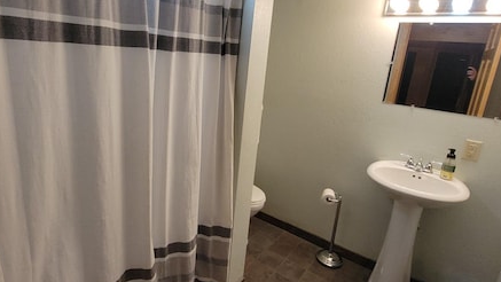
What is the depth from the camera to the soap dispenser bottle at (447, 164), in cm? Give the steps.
Edge pixels: (452, 148), (445, 179)
Actual span across the view ≈ 19.6 cm
Span in the image = √((452 − 445)² + (179 − 148)²) = 32 px
Focal length ≈ 280 px
Distance from the camera = focal length × actual span ÷ span in the image = 280 × 19.6 ÷ 32 = 171.5 cm
